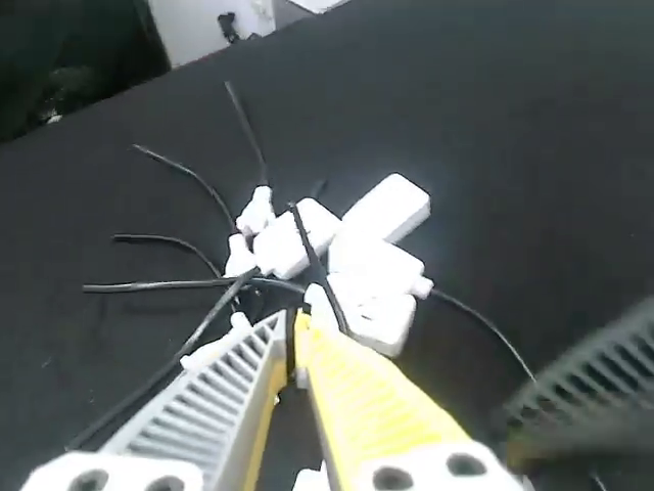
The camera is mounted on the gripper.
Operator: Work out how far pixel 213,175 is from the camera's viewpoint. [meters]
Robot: 0.348
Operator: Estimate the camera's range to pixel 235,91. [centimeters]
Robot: 41.5
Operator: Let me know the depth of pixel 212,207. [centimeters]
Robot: 32.7
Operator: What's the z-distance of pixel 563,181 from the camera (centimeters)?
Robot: 30.6
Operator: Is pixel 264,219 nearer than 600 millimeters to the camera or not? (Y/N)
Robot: Y.
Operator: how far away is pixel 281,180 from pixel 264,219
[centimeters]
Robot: 4.7
